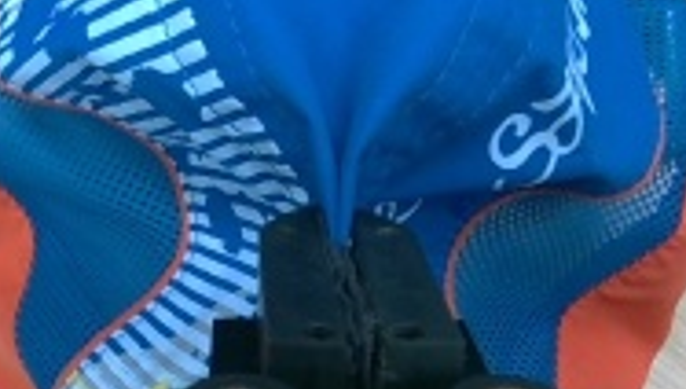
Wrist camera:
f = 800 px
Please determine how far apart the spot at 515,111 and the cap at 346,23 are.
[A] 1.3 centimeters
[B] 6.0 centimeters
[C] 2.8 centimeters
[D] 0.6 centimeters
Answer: C
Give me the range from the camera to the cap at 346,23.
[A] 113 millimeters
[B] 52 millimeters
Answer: A
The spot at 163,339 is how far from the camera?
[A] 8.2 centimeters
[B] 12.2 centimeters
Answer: B
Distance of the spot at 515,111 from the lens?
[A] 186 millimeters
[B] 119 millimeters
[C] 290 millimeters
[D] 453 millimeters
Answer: B
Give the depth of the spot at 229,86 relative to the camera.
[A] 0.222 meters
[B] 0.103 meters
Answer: B
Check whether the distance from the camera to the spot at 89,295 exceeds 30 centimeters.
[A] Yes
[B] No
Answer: B
